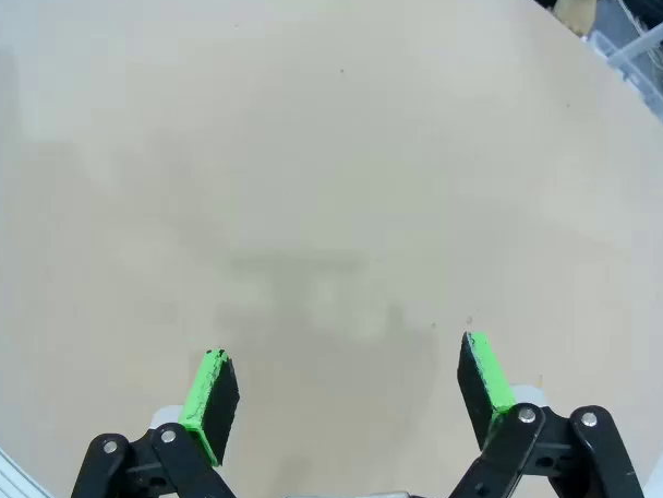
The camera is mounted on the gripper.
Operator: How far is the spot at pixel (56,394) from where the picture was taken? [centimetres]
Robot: about 20.5 centimetres
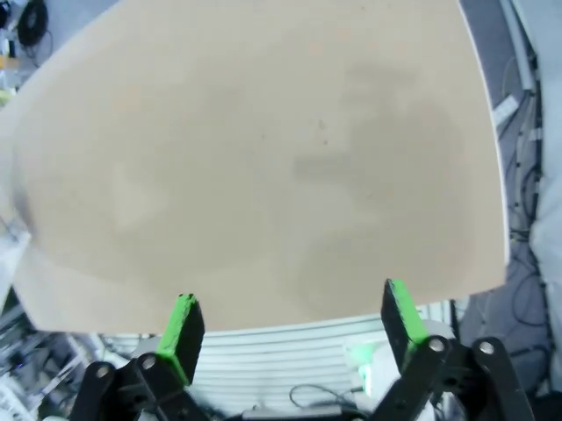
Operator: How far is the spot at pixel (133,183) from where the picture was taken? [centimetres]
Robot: about 46.3 centimetres
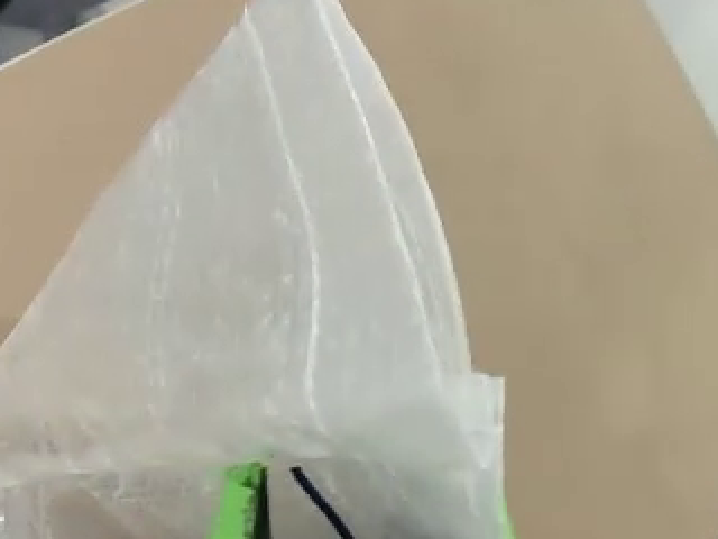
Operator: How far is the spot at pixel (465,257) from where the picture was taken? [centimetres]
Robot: about 51.4 centimetres
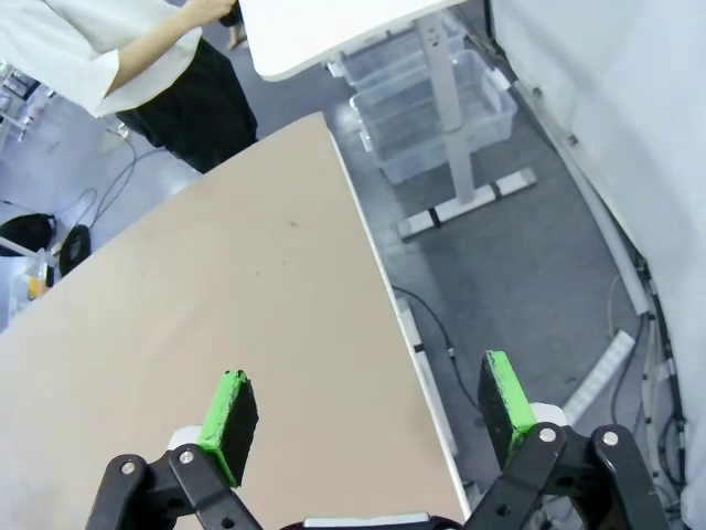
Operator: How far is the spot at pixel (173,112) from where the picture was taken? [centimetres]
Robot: about 75.2 centimetres
